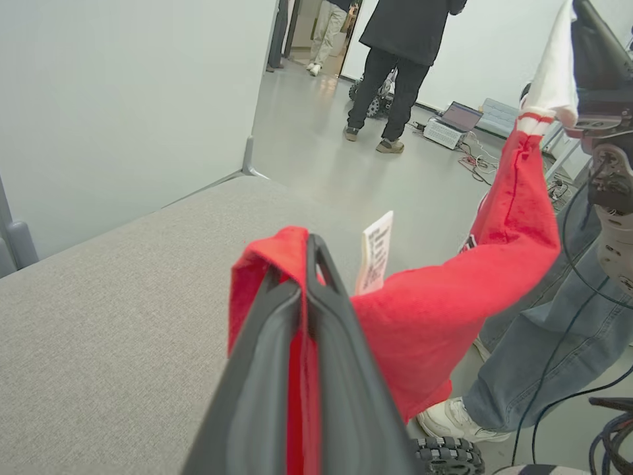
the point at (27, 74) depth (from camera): 516 millimeters.
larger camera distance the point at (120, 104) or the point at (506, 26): The point at (506, 26).
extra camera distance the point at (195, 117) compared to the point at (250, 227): 325 millimeters.
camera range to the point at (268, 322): 69 millimeters.
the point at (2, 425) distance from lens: 279 millimeters.
